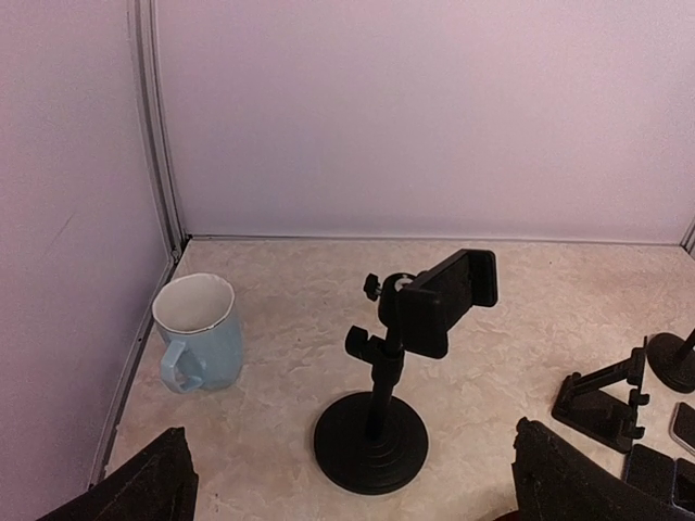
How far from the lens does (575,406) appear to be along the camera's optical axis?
1.229 ft

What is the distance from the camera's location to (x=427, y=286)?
0.619 feet

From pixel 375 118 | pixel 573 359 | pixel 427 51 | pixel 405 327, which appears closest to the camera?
pixel 405 327

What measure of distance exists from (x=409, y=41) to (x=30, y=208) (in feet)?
1.65

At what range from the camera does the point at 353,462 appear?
321mm

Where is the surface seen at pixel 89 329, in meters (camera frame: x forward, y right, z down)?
(0.364, -0.295, 0.078)

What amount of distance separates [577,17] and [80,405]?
2.800 ft

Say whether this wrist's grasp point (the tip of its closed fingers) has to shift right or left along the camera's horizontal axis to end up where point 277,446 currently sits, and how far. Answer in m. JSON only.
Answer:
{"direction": "left", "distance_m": 0.071}

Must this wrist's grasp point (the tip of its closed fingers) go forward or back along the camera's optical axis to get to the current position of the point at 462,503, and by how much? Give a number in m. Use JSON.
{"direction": "forward", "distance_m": 0.206}

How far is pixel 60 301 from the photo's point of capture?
31.1cm

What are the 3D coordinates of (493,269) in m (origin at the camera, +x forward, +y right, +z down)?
(0.220, 0.087, 0.005)

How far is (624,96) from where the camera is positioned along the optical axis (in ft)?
1.69

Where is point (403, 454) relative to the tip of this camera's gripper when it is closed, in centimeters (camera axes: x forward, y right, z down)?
(23.6, 5.0, 13.2)

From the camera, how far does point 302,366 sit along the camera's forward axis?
42.6 centimetres

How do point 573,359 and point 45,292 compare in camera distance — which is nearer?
point 45,292

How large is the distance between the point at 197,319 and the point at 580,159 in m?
0.66

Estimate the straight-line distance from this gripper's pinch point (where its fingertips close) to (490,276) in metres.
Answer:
0.16

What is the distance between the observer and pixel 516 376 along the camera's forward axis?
1.385ft

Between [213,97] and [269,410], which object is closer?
[269,410]

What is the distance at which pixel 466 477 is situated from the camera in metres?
0.32

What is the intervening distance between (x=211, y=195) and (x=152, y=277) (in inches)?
6.47

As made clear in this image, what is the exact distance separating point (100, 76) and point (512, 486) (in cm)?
63.9

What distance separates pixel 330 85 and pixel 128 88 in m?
0.29

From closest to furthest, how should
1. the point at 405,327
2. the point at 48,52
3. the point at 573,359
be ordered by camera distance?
the point at 405,327 → the point at 48,52 → the point at 573,359

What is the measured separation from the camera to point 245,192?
603 millimetres

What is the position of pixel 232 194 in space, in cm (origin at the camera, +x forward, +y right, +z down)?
(60.3, -18.9, -10.9)
